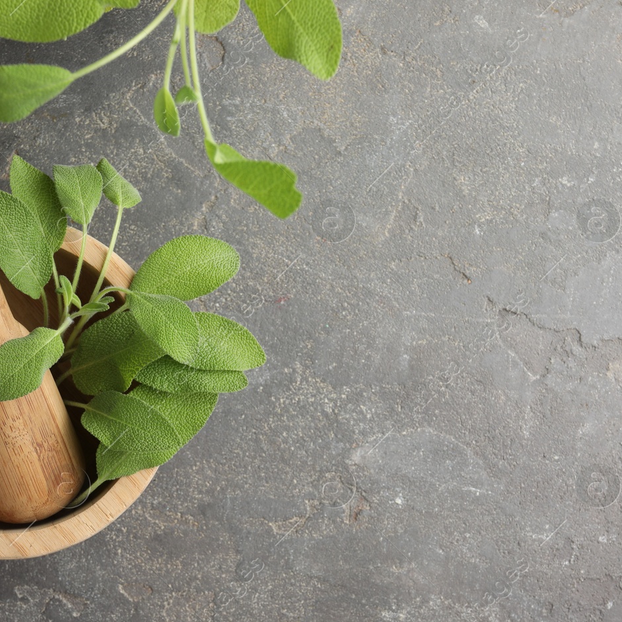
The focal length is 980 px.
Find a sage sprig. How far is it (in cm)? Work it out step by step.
Location: (131, 341)
Edge pixels: (10, 166), (191, 436)
Span in pixels = sqrt((191 - 10)**2 + (436 - 166)**2) = 325 px
Physical span ~ 11.8 cm
Depth = focal length * physical span / span in pixels = 980 * 11.8 / 325 = 35.6 cm
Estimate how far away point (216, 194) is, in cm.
45.4
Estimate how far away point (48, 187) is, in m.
0.361
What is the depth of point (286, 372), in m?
0.458
